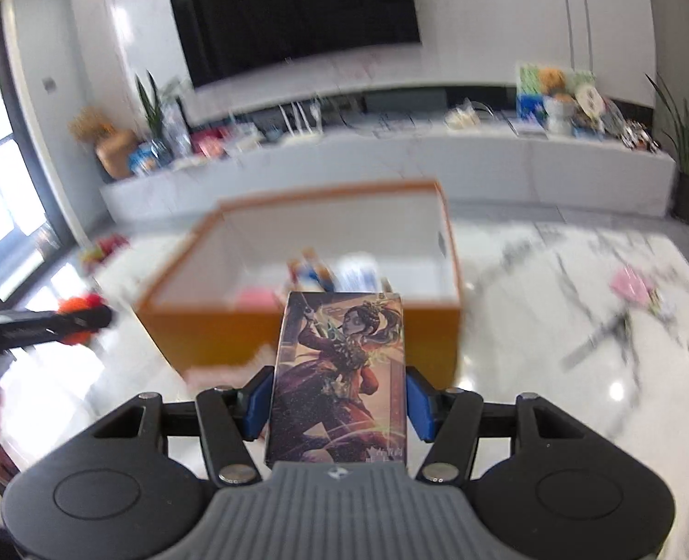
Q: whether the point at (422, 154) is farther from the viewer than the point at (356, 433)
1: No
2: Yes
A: 2
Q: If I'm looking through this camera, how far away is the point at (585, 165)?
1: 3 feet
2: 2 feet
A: 1
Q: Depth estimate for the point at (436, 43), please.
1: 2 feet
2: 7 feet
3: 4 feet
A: 3
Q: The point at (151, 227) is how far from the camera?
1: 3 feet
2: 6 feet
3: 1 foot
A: 2
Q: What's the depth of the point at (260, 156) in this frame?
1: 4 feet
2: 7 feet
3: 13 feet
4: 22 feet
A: 1
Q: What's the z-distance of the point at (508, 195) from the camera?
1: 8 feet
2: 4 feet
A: 2
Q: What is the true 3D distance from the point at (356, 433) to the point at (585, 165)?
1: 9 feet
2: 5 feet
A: 2
